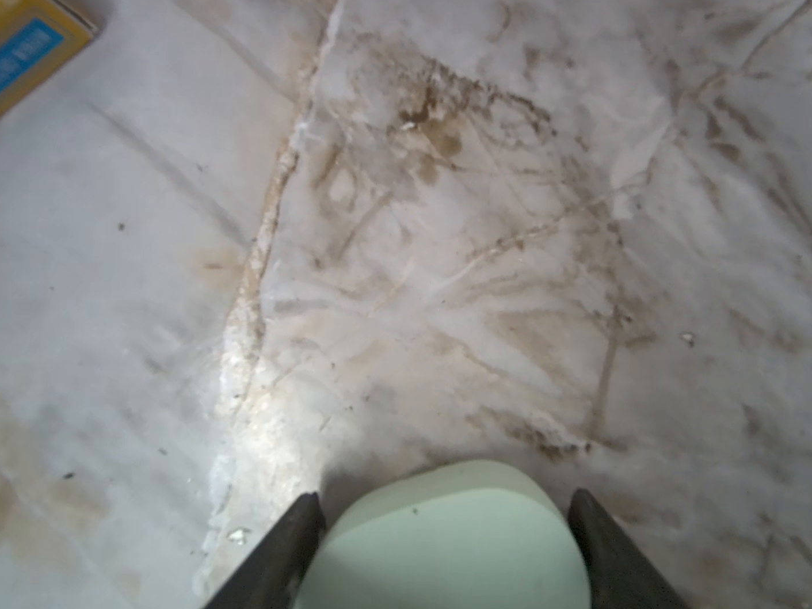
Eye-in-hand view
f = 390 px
Operator: Compute the distance from the fingertips to the mint charging case at <439, 560>. [centimeters] Use a full sentence.
Robot: The straight-line distance between the gripper tips and the mint charging case at <439, 560> is 2.0 cm.
